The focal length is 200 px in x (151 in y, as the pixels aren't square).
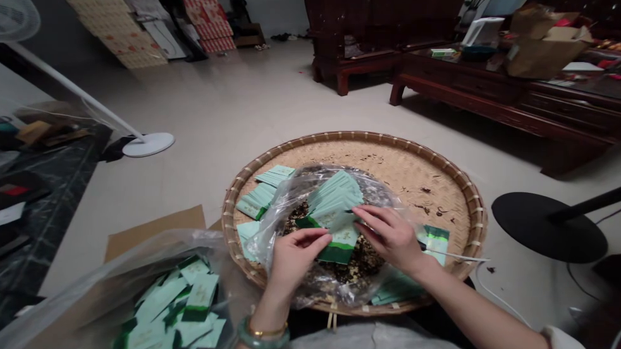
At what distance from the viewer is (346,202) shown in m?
0.434

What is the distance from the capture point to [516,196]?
0.910m

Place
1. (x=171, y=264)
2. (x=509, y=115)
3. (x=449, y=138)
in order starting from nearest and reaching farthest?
(x=171, y=264)
(x=509, y=115)
(x=449, y=138)

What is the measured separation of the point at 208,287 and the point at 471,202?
71.7 centimetres

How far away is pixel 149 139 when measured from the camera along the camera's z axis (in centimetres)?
161.8

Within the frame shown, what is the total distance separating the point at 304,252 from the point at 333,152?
533mm

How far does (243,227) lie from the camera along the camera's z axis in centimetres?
57.8

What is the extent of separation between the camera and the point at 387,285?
38.0 centimetres

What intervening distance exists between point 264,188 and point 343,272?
0.374 metres

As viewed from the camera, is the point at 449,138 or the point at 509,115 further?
the point at 449,138

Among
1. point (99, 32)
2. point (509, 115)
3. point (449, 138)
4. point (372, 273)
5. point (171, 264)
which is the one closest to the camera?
point (372, 273)

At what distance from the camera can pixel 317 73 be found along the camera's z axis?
6.967 feet

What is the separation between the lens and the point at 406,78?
4.527ft

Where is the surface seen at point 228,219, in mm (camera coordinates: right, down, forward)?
(-212, 151, 557)

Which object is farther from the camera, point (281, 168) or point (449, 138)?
point (449, 138)

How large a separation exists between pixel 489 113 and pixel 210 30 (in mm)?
5049

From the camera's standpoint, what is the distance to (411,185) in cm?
59.5

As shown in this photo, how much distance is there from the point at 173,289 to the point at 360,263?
1.765 ft

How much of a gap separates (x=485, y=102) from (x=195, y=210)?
165.9 cm

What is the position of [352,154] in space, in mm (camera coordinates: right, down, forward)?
(164, -102, 737)

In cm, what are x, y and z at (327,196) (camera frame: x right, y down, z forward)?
(3.9, 6.3, 45.2)

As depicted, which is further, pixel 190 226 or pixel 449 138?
pixel 449 138

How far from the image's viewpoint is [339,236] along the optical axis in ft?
1.114
